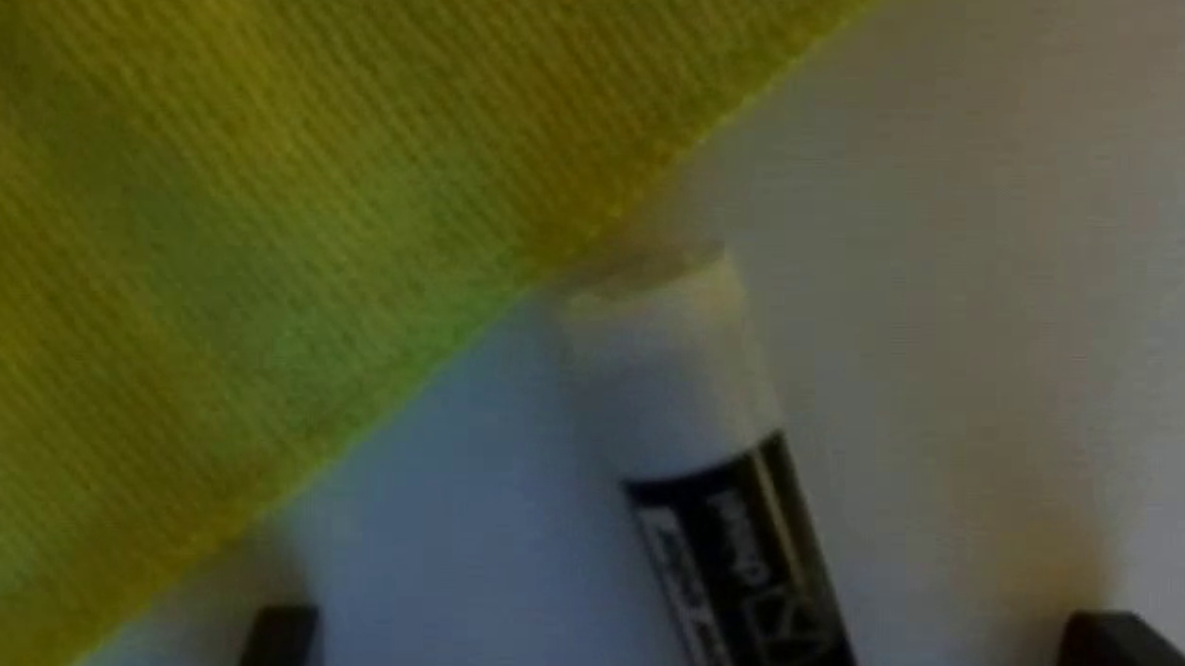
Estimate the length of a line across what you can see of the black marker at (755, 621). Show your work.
Actual size ≈ 1.6 cm
Opposite edges: (679, 646), (836, 597)
Size in pixels = √((836 - 679)² + (646 - 597)²) = 164 px
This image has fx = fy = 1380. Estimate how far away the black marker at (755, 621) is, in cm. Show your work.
Distance from the camera = focal length · actual size / size in pixels = 1380 · 1.6 / 164 = 13.5 cm
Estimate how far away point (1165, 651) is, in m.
0.14
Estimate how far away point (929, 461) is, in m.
0.15
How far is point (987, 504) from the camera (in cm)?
15.3
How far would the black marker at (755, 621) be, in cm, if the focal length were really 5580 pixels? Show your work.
Distance from the camera = focal length · actual size / size in pixels = 5580 · 1.6 / 164 = 54.4 cm
